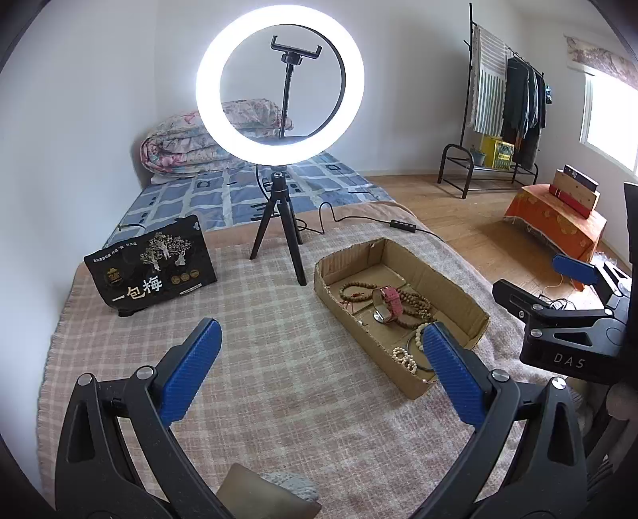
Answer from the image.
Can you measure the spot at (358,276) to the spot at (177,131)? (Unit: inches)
39.0in
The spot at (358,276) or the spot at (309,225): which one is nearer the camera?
the spot at (358,276)
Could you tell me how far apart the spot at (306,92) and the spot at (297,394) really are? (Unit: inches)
66.5in
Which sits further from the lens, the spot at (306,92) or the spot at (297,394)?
the spot at (306,92)
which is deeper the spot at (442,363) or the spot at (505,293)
the spot at (505,293)
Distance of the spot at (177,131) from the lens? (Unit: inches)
33.7in
